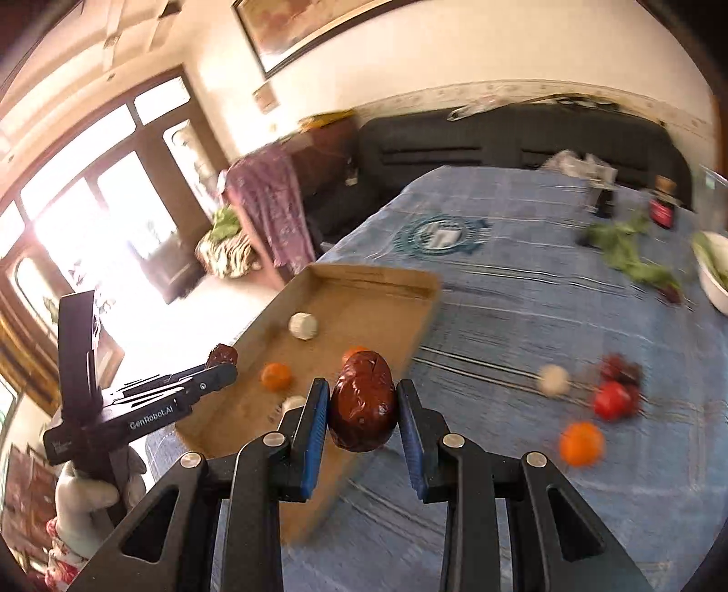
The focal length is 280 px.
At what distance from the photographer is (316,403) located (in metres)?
0.10

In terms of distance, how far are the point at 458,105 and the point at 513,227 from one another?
4.286ft

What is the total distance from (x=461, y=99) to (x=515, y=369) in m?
1.56

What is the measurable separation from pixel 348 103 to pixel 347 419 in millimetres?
2102

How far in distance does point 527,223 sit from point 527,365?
0.893 feet

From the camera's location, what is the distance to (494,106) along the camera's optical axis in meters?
0.92

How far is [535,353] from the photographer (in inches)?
9.05

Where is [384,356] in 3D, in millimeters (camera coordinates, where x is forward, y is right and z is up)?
(288, 26, -44)

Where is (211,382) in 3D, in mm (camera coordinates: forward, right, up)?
(199, -120, -55)

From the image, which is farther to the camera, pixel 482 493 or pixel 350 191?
pixel 350 191

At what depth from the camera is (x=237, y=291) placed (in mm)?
2198

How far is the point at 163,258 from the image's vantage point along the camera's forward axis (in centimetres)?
258.6

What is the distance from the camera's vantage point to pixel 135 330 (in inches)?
98.00

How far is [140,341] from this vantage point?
2322mm

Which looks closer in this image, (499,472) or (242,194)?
(499,472)

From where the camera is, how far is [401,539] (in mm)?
157

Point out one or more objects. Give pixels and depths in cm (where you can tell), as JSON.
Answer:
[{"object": "blue cloth", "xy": [523, 296], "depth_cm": 28.2}, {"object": "pale ball", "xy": [553, 379], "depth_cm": 19.2}, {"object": "red round fruit", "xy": [612, 400]}]

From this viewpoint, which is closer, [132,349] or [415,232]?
[415,232]
